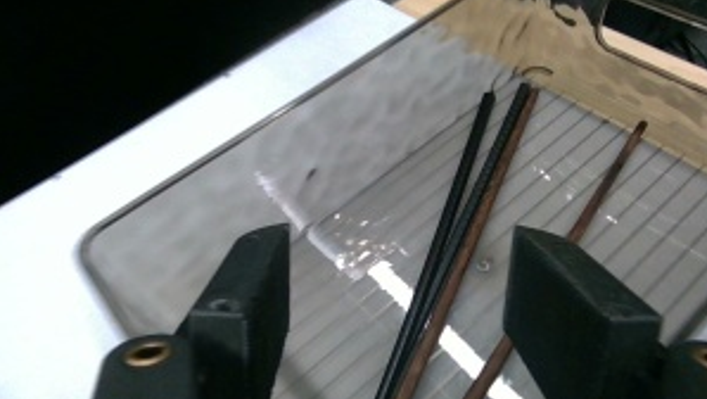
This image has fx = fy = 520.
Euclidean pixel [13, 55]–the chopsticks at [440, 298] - 460 millimeters
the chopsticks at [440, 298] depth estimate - 223 millimeters
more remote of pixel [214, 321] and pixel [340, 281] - pixel [340, 281]
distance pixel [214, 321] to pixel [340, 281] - 169 millimeters
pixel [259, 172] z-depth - 217 millimeters
